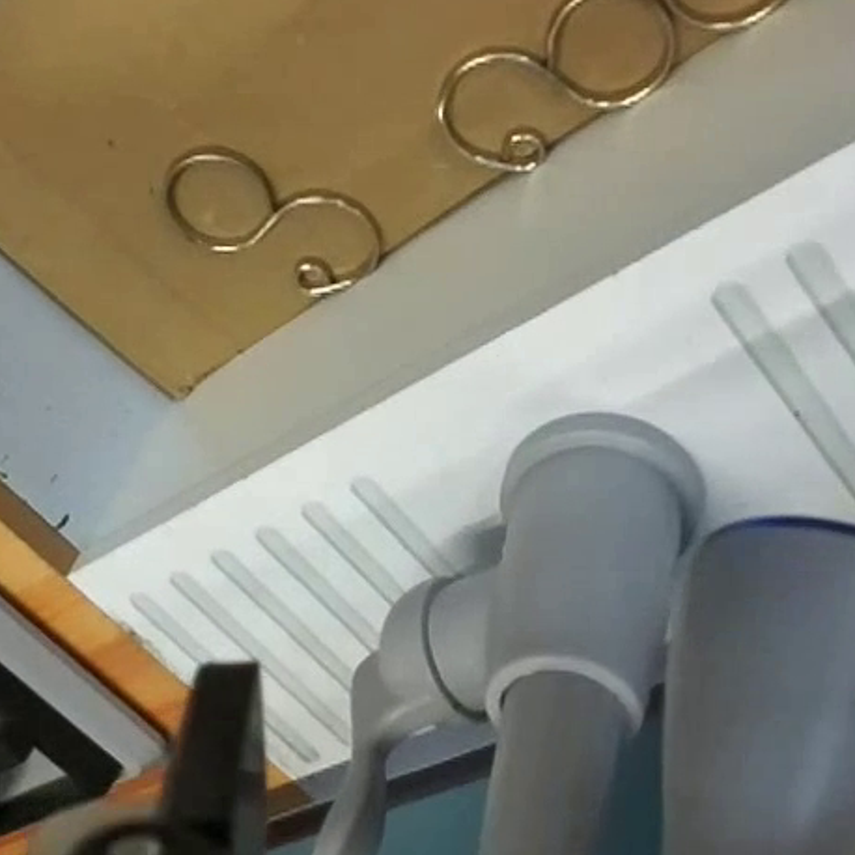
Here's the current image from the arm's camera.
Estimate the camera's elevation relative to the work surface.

~11.1 inches

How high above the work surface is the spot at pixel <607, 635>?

~2.4 inches

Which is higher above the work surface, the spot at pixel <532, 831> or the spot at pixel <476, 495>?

the spot at pixel <532, 831>

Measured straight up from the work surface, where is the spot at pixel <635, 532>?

~1.1 inches

